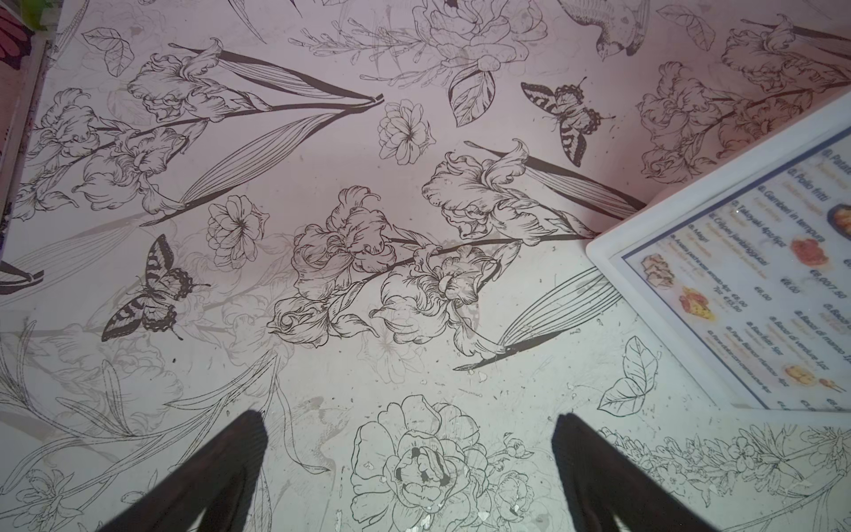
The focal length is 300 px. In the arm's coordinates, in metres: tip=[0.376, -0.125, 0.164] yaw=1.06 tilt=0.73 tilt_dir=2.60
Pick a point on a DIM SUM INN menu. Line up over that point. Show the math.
DIM SUM INN menu: at (749, 270)
Spot straight below the gripper: (405, 378)
Offset right in the image ≈ 0.211 m
Offset up in the image ≈ 0.065 m
Image right, in the arm's axes = (cos(yaw), sin(yaw)) = (cos(1.06), sin(1.06)) = (0.489, 0.872)
Image up, in the arm's axes = (-sin(yaw), cos(yaw)) = (-0.872, 0.489)
Move = offset right × image right + offset up × image up = 0.211 × (0.489, 0.872) + 0.065 × (-0.872, 0.489) = (0.046, 0.216) m
New position = tip + move = (0.376, -0.125) + (0.046, 0.216) = (0.422, 0.091) m
Distance to move = √(0.046² + 0.216²) = 0.221 m
Lined up to begin with (within 0.02 m)? 0.221 ≥ 0.02, so no
